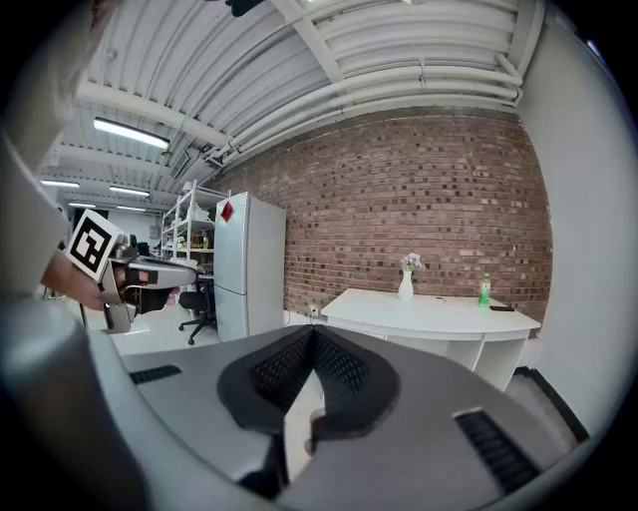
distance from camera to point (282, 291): 1.58 meters
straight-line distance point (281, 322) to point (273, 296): 0.37 meters
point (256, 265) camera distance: 1.25 meters
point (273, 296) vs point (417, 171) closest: point (417, 171)
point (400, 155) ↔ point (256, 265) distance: 1.62 meters
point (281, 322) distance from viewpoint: 1.58 meters
